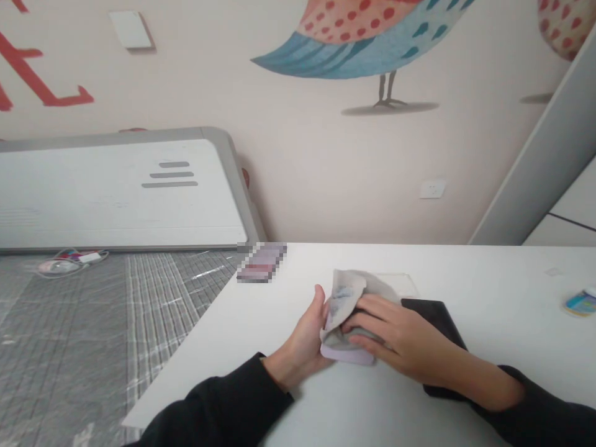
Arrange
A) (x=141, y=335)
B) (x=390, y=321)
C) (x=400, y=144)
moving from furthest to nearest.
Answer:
(x=400, y=144) > (x=141, y=335) > (x=390, y=321)

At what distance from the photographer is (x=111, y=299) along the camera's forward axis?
0.69 meters

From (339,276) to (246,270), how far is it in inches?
9.99

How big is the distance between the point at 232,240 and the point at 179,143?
480mm

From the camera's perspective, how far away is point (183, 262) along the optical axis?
2.792ft

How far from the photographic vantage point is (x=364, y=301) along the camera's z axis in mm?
243

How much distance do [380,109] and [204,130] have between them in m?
0.56

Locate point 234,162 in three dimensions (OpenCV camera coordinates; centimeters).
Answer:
(-20.6, -26.4, 67.1)

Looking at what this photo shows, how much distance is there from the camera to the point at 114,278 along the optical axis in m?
0.81

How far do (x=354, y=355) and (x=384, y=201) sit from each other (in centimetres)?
80.9

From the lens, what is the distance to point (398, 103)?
0.61 meters

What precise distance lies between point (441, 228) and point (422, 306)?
70.7 cm

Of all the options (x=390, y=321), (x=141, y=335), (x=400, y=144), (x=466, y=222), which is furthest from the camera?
(x=466, y=222)

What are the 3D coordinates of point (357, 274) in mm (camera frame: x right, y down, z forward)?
(95, 109, 304)

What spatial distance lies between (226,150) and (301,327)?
66.6 centimetres

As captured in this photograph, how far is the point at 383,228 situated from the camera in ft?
3.12

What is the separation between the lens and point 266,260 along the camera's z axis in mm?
492

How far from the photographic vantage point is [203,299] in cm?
62.9

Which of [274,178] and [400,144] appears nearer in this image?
[400,144]

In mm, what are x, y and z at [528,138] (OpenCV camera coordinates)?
(757, -370, 591)

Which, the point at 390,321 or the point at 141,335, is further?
the point at 141,335

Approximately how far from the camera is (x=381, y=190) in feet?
2.80

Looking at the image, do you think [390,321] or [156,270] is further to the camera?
[156,270]
